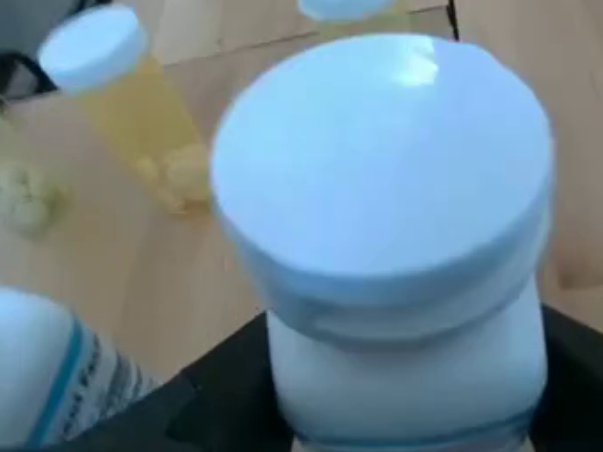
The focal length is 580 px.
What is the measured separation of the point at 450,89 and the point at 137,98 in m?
0.112

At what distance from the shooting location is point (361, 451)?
0.253ft

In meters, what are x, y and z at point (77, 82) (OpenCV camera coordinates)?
(-0.054, -0.035, 0.146)

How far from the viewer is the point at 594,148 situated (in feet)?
0.674

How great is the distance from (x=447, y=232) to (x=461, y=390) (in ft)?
0.083

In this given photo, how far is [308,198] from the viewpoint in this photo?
0.060 metres

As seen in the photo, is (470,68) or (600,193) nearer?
(470,68)

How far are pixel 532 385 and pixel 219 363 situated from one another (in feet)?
0.136

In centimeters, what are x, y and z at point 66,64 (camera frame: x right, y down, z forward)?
(-5.7, -3.9, 14.6)

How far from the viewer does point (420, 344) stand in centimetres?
6.5

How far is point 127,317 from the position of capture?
0.174 meters

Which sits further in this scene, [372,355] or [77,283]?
[77,283]

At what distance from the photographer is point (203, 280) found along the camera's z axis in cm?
17.2

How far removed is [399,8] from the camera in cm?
13.7

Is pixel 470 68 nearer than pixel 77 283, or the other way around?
pixel 470 68

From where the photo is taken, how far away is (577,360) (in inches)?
3.04

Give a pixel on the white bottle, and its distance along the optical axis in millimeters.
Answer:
[390, 264], 55 millimeters

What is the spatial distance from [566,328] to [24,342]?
0.258ft
